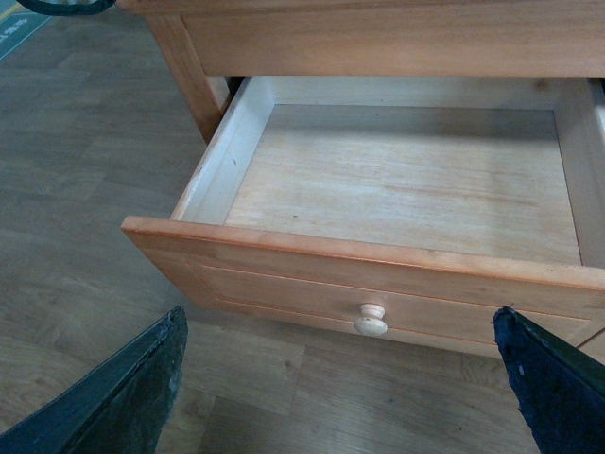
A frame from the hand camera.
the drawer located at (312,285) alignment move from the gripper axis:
Left by 0.1cm and down by 10.3cm.
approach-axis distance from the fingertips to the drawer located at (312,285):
14.5cm.
